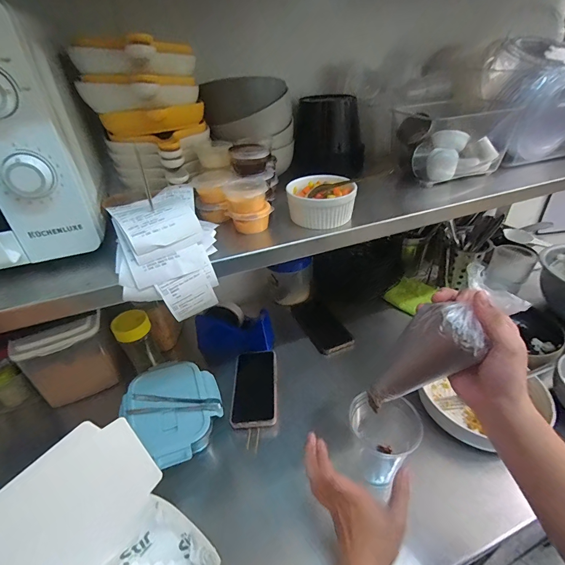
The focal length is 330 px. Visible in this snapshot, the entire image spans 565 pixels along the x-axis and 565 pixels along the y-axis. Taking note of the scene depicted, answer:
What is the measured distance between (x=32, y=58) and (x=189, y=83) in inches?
7.37

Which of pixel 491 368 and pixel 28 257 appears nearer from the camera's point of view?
pixel 491 368

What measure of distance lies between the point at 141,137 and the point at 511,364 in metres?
0.52

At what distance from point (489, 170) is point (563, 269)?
32.9 cm

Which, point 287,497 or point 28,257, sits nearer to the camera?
point 28,257

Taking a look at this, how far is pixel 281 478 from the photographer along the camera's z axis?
542 mm

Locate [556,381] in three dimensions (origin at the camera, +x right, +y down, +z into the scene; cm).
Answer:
(46.5, 16.7, 55.8)

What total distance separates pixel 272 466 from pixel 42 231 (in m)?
0.48

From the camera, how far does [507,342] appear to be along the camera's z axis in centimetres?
29.0

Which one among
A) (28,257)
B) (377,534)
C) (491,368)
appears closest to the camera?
(491,368)

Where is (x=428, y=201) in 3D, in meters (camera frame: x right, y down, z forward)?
(0.253, -0.139, 0.569)

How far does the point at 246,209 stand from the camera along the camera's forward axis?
1.408 feet

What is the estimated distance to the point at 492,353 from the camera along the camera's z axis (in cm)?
29.3

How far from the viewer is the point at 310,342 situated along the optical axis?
2.396 feet

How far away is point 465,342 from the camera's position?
0.959ft

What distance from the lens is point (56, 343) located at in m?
0.57

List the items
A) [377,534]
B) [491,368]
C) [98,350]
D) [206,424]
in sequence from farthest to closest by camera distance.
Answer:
[98,350], [206,424], [377,534], [491,368]

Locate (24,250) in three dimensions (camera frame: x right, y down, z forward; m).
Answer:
(-0.300, -0.037, 0.382)

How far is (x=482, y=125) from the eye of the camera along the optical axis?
0.61m

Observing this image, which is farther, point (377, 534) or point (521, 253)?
point (521, 253)

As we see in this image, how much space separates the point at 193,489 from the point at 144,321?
0.30 m

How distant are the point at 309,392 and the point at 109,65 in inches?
23.97

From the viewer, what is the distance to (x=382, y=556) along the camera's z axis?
330mm
